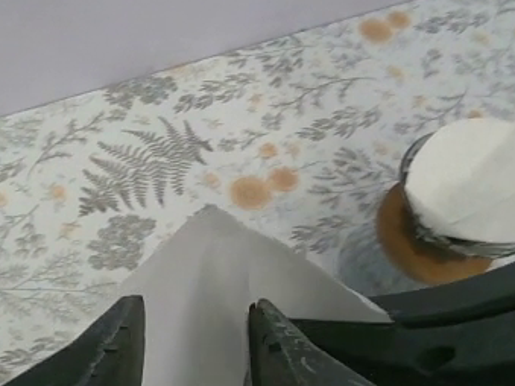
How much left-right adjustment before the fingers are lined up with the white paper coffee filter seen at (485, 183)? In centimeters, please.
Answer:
Looks like 19.8 cm right.
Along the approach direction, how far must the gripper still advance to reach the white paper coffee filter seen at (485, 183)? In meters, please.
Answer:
Roughly 0.214 m ahead of the tips.
